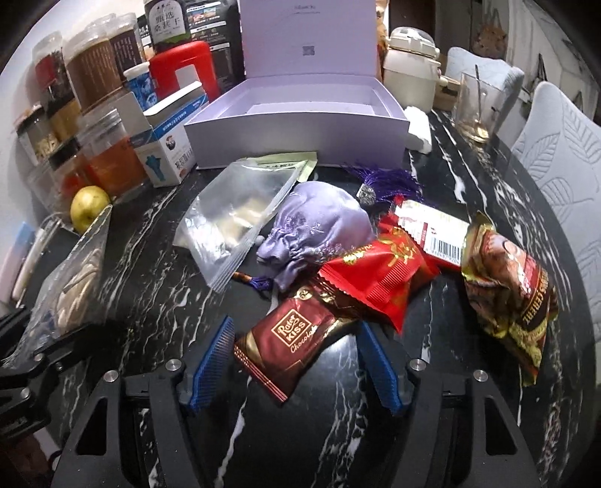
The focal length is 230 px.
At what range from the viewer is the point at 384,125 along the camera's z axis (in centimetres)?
17.0

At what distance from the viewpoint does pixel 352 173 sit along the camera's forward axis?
207 millimetres

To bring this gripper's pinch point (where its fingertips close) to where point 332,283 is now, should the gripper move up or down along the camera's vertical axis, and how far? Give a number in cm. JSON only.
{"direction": "up", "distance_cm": 2.3}

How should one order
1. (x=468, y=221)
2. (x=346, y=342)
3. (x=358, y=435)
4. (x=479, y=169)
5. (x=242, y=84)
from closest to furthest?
1. (x=358, y=435)
2. (x=346, y=342)
3. (x=468, y=221)
4. (x=479, y=169)
5. (x=242, y=84)

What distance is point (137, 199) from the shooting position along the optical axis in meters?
0.220

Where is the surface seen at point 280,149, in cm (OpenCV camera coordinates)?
(-1.5, -10.4, 20.7)

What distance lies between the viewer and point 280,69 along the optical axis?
11.75 inches

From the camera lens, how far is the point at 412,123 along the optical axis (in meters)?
0.238

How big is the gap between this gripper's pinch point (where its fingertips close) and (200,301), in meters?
0.065

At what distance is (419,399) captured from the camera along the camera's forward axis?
0.052m

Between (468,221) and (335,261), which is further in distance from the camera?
(468,221)

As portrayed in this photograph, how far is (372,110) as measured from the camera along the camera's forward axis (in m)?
0.308

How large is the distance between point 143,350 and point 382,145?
0.837ft

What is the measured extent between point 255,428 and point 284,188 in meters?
0.143

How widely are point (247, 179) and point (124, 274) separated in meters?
0.133

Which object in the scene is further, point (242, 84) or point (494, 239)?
point (242, 84)

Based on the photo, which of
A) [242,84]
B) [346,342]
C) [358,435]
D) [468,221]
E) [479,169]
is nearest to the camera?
[358,435]

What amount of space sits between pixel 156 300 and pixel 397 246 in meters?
0.162

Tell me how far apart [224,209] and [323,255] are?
7.1cm

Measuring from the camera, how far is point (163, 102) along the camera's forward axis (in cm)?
17.0

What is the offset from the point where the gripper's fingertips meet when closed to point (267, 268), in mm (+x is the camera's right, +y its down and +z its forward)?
(-18, -29, 10)

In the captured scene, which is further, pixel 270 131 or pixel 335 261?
pixel 270 131

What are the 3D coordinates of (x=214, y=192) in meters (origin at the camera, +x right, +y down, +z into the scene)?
(-0.054, -0.043, 0.144)

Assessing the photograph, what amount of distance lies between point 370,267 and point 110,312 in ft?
0.628

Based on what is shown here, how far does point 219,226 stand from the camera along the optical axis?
13.9 cm

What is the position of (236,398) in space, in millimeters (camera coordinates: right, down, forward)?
(-32, 77, 105)

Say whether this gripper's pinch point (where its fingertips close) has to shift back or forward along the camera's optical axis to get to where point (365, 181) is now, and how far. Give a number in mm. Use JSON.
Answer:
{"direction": "forward", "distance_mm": 38}
